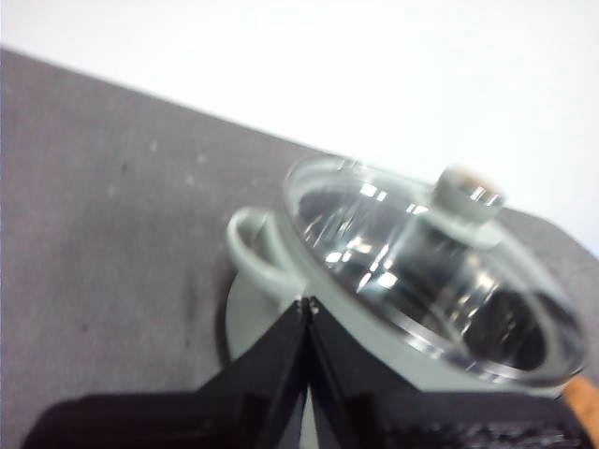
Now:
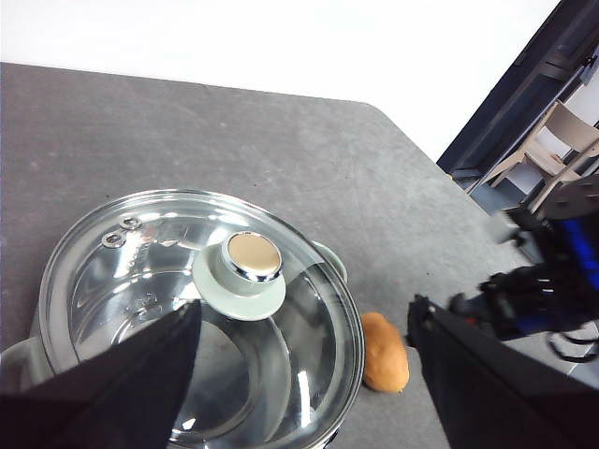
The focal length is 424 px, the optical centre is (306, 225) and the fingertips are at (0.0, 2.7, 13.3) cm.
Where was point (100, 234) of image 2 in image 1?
[329, 168]
